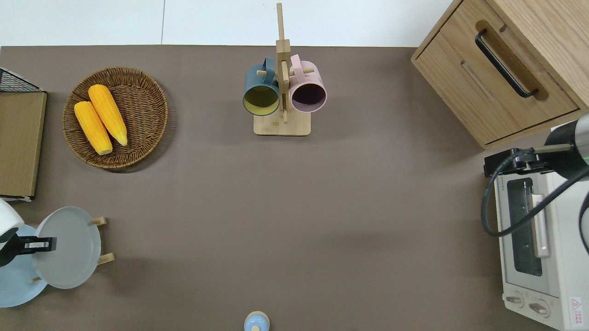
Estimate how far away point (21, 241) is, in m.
0.58
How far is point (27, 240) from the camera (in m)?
0.59
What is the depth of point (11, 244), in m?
0.56
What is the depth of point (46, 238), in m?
0.61
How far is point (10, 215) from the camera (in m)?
0.51
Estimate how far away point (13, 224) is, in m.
0.51
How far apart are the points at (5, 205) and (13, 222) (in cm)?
3.4
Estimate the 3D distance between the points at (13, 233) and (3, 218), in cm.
3.0
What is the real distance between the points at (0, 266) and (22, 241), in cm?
5.0
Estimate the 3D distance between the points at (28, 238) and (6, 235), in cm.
12.5
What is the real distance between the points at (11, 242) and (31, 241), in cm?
4.1
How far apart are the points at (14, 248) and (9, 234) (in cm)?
6.4
